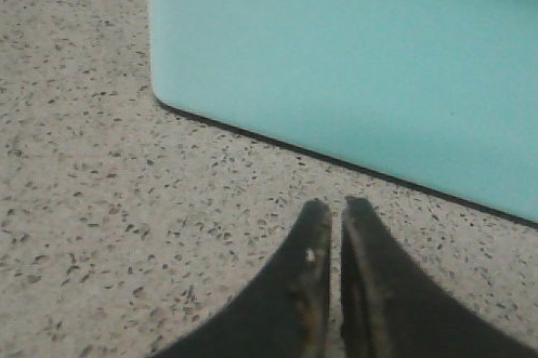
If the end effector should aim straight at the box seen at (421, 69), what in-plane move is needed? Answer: Move the gripper 2.8 centimeters right and 2.6 centimeters up.
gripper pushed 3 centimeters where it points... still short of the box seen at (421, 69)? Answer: Yep.
